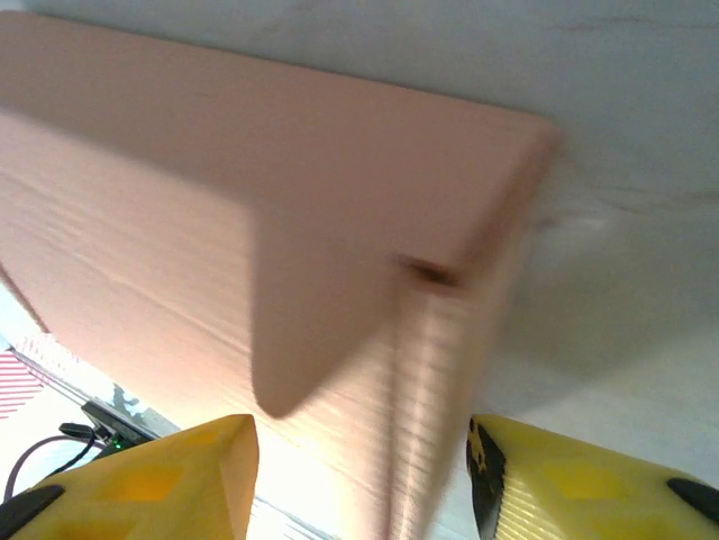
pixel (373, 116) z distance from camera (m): 0.07
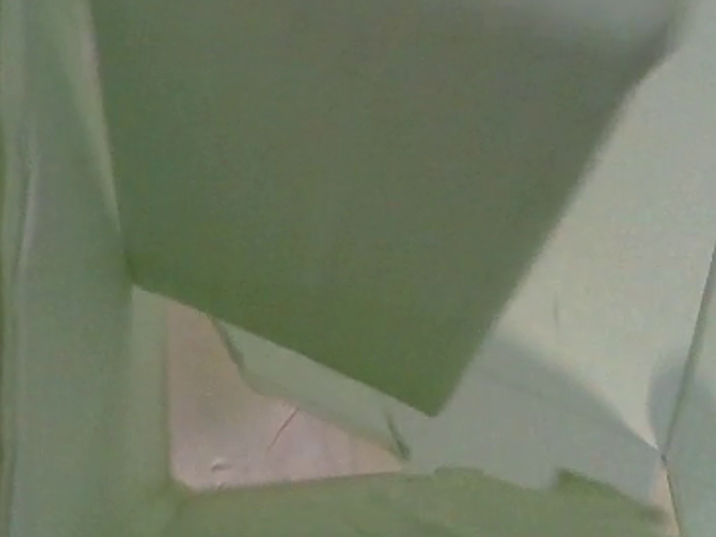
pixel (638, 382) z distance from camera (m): 0.20
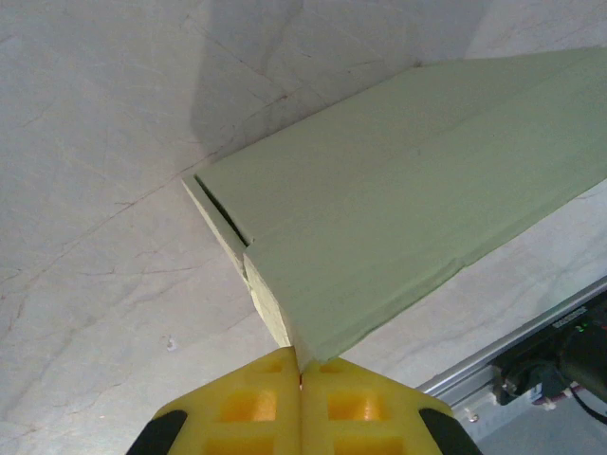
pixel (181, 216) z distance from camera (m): 0.20
